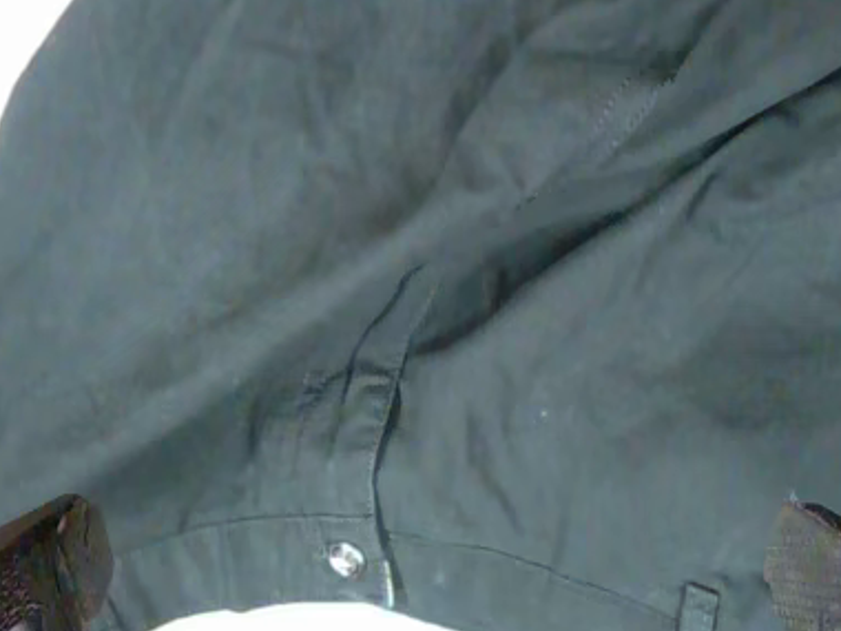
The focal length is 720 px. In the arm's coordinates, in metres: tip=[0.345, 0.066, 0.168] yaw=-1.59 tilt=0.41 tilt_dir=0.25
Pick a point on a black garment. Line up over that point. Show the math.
Black garment: pixel (521, 246)
Going straight down, the gripper lands at: (494, 352)
Gap right in the image ≈ 0.009 m
Gap up in the image ≈ 0.037 m
Image right, in the arm's axes = (cos(yaw), sin(yaw)) = (cos(-1.59), sin(-1.59)) = (-0.019, -1.000)
Image up, in the arm's axes = (-sin(yaw), cos(yaw)) = (1.000, -0.019)
Move = gap right * image right + gap up * image up = 0.009 * (-0.019, -1.000) + 0.037 * (1.000, -0.019) = (0.037, -0.010) m
Target = tip + move = (0.345, 0.066) + (0.037, -0.010) = (0.382, 0.056) m
Length of the move = sqrt(0.037^2 + (-0.010)^2) = 0.038 m
Already lined up (within 0.02 m)? 0.038 >= 0.02, so no
